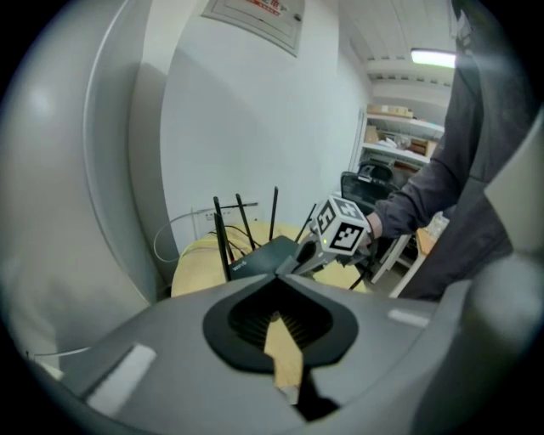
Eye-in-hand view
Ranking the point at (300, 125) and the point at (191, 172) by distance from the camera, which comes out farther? the point at (300, 125)
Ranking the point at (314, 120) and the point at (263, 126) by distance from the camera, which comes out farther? the point at (314, 120)
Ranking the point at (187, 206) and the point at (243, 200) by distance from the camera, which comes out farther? the point at (243, 200)
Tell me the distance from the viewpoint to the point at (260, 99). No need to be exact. roughly 0.42 metres
